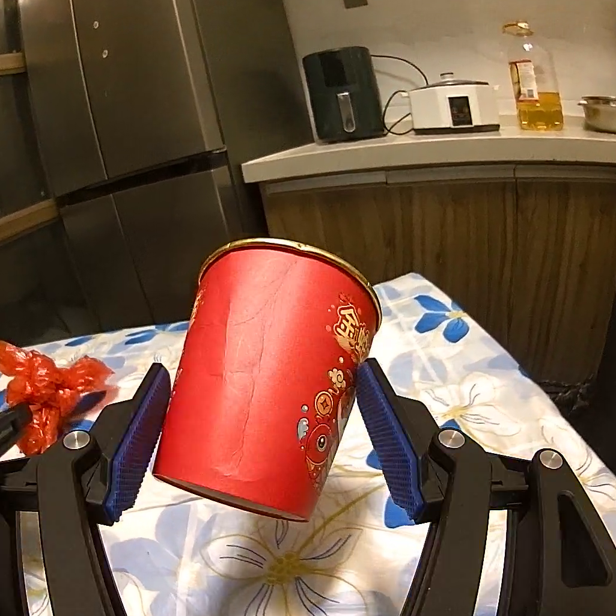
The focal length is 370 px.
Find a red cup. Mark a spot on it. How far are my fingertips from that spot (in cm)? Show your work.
Where the fingertips would meet: pixel (266, 378), depth ≈ 12.9 cm
Red cup: pixel (268, 377), depth ≈ 9.7 cm
Forward = object depth - fingertip depth = 9.7 - 12.9 = -3.2 cm
Right of the fingertips ≈ 0.0 cm
Down from the fingertips ≈ -0.9 cm
Distance = √(forward² + right² + down²) = √((-3.2)² + 0.0² + (-0.9)²) = 3.3 cm
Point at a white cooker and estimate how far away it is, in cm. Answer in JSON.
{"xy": [451, 106], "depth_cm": 79.1}
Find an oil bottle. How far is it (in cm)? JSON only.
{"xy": [535, 79], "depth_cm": 71.3}
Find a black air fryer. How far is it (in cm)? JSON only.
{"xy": [343, 94], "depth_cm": 95.2}
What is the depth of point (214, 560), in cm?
16.2
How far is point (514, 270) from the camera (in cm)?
68.8
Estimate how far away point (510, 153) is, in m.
0.588
